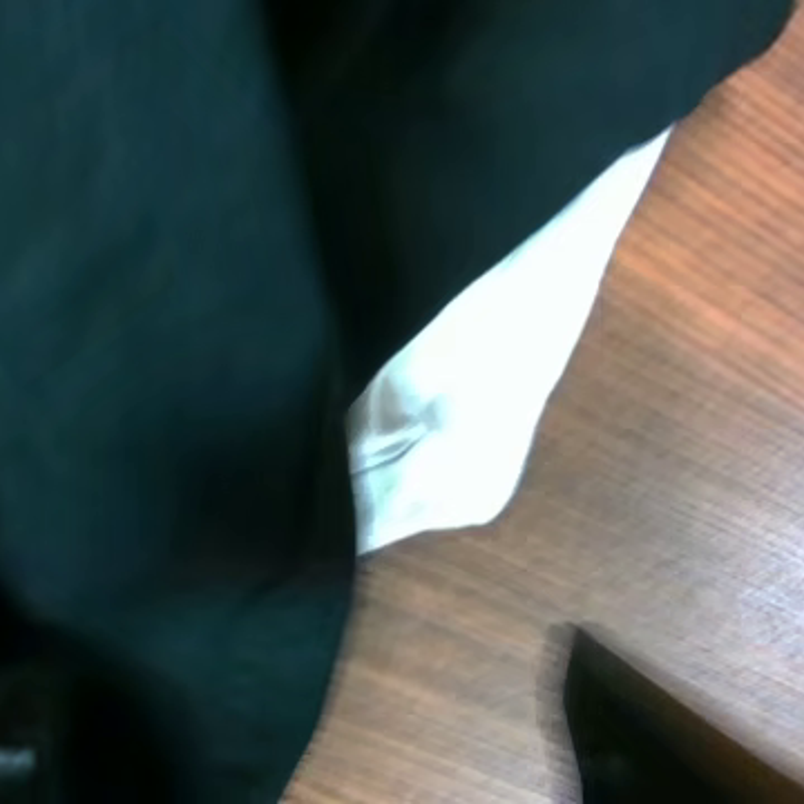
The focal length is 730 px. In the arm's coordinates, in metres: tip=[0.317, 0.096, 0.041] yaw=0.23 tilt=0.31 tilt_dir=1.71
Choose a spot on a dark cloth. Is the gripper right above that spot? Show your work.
Dark cloth: pixel (32, 246)
Spot straight below the gripper: (303, 571)
Gap right in the image ≈ -0.040 m
Gap up in the image ≈ 0.053 m
Image right, in the arm's axes = (cos(yaw), sin(yaw)) = (cos(0.23), sin(0.23)) = (0.974, 0.228)
Image up, in the arm's axes = (-sin(yaw), cos(yaw)) = (-0.228, 0.974)
Move = gap right * image right + gap up * image up = -0.040 * (0.974, 0.228) + 0.053 * (-0.228, 0.974) = (-0.051, 0.043) m
Goal = tip + move = (0.317, 0.096) + (-0.051, 0.043) = (0.266, 0.139) m
Length of the move = sqrt((-0.051)^2 + 0.043^2) = 0.067 m
Lined up (within 0.02 m)? 0.067 >= 0.02, so no
